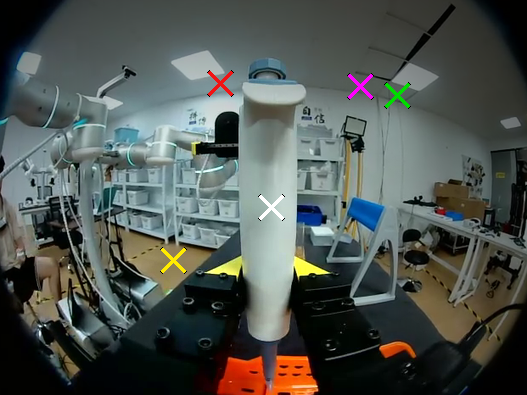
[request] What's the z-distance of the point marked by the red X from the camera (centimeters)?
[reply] Around 247 cm
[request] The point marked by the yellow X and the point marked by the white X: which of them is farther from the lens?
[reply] The point marked by the yellow X
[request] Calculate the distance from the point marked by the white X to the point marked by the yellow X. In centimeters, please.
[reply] Around 241 cm
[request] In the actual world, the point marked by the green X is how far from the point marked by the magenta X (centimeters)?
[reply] Around 75 cm
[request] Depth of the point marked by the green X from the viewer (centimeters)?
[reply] Around 202 cm
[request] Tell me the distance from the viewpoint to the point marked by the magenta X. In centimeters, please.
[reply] Around 214 cm
